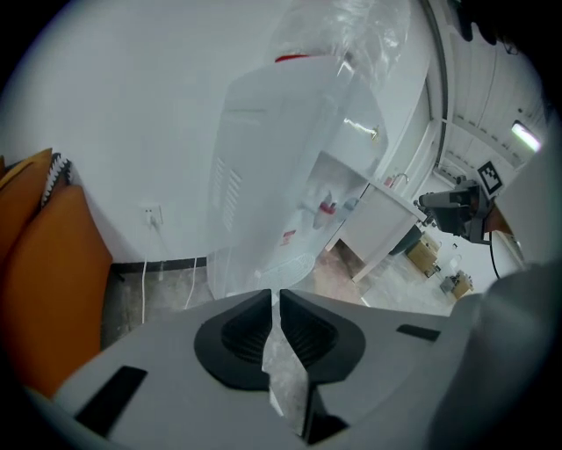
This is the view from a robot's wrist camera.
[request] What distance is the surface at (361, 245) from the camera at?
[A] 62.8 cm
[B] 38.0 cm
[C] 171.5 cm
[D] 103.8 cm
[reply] D
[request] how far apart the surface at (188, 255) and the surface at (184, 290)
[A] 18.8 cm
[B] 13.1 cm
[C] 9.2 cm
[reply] A
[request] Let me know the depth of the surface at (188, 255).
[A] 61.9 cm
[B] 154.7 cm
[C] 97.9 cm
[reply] A
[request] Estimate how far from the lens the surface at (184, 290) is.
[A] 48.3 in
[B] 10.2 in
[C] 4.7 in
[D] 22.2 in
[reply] D
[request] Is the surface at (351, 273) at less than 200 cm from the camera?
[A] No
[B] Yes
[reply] B
